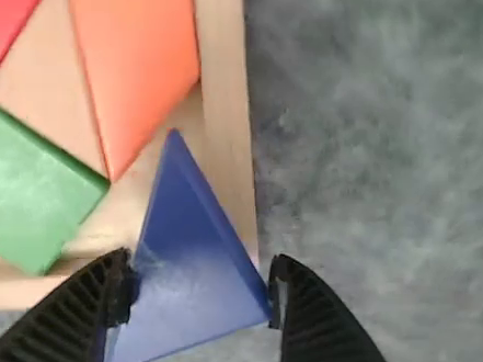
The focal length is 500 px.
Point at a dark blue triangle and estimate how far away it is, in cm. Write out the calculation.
Position in the image: (186, 267)
Edges: (134, 252), (266, 289)
Size in pixels = sqrt((266 - 134)**2 + (289 - 252)**2) = 137 px
Actual size ~ 3.3 cm
Distance = focal length * actual size / size in pixels = 500 * 3.3 / 137 = 12.0 cm
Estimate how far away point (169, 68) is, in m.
0.119
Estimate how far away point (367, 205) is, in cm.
14.3
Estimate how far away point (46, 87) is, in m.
0.122
